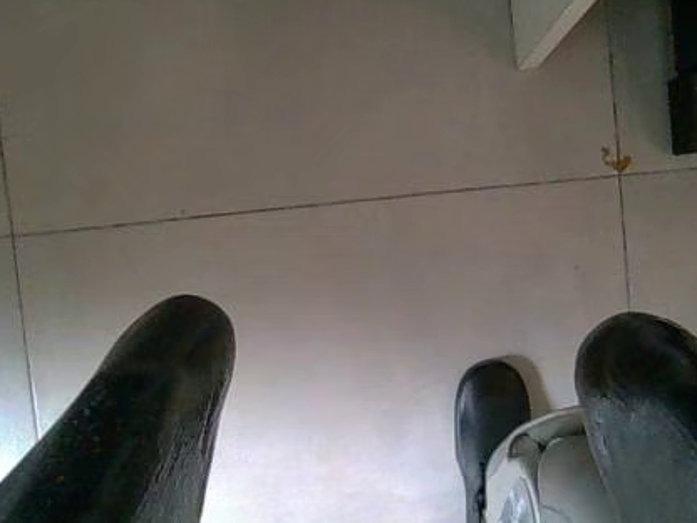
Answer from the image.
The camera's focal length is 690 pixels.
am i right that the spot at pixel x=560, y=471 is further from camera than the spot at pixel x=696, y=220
no
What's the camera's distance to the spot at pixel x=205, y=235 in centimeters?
Around 62.4cm.
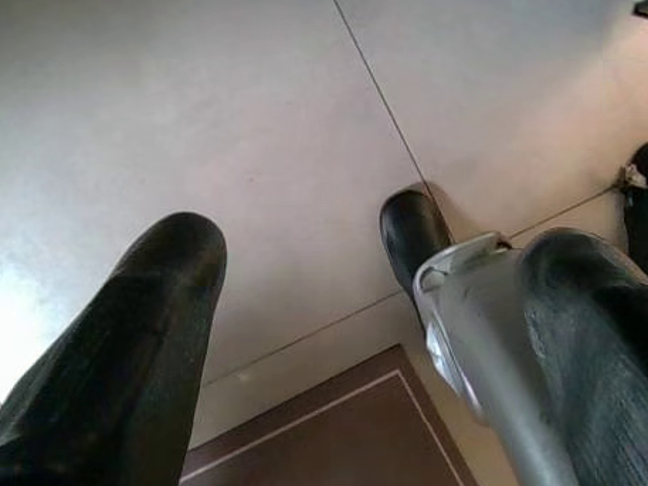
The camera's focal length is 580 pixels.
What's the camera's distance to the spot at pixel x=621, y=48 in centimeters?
Around 60.4cm.
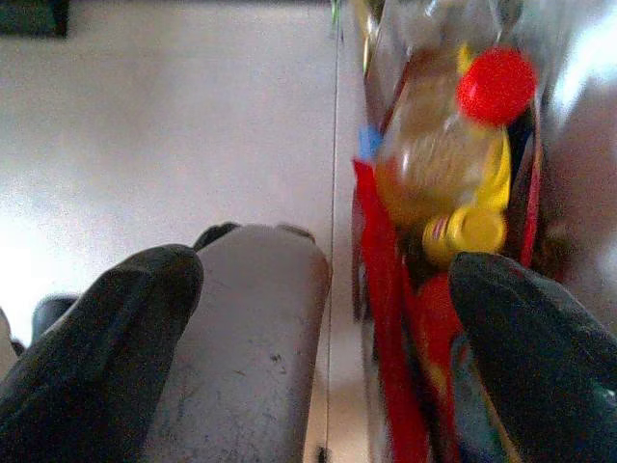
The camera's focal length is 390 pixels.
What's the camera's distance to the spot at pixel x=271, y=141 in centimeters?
Around 58.4cm.
